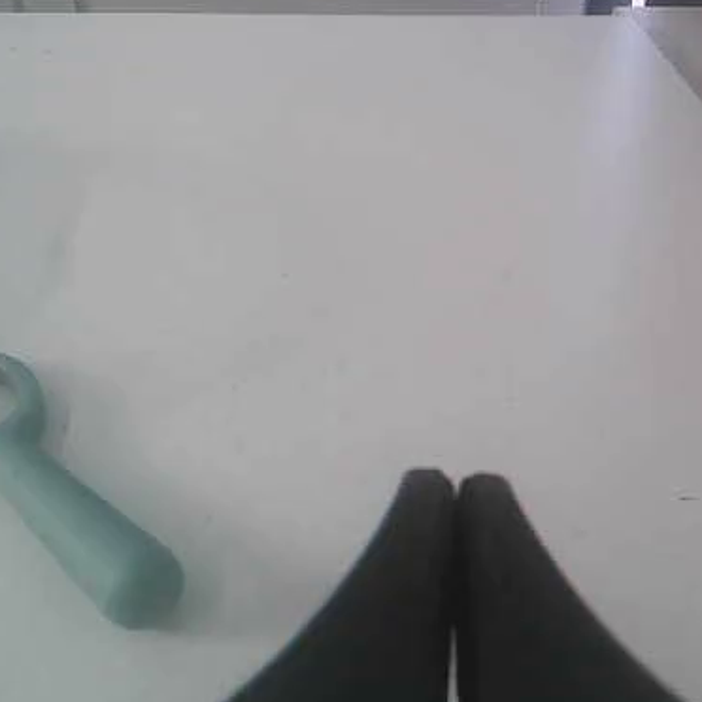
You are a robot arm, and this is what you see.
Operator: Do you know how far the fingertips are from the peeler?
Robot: Around 23.9 centimetres
